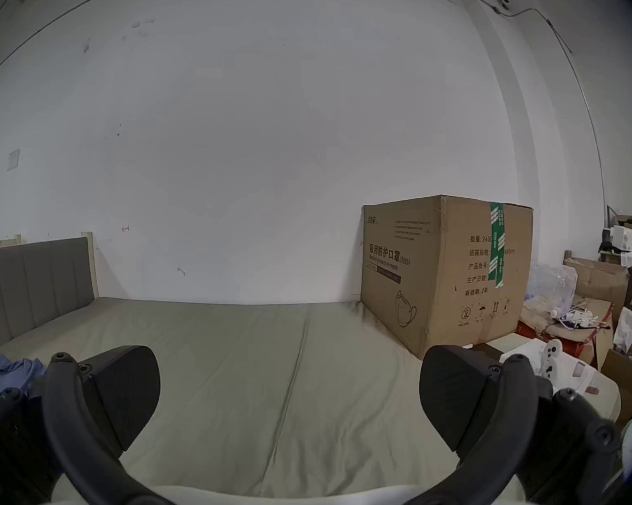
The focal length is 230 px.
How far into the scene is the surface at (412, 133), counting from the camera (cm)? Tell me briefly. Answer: About 114.5 centimetres.
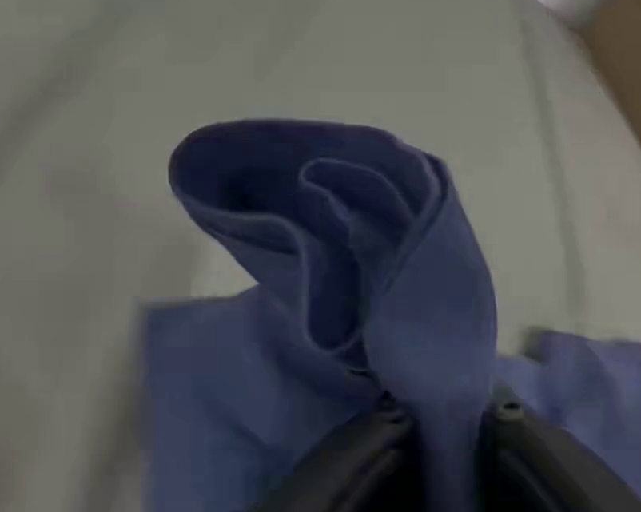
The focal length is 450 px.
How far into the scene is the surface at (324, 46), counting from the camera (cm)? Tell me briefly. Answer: About 43.1 centimetres.
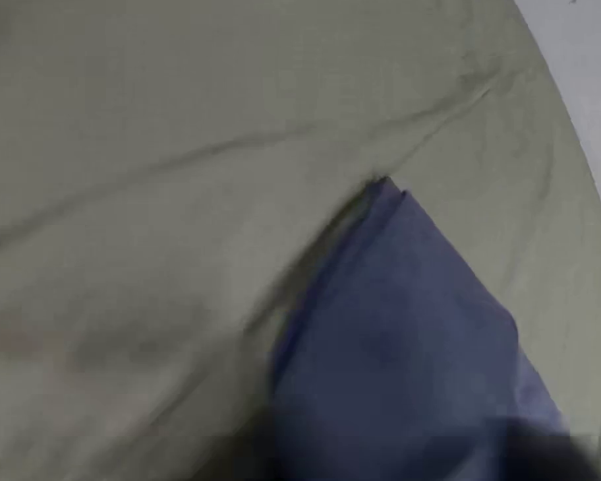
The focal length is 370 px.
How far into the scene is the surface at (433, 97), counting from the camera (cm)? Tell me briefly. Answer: About 22.4 centimetres.
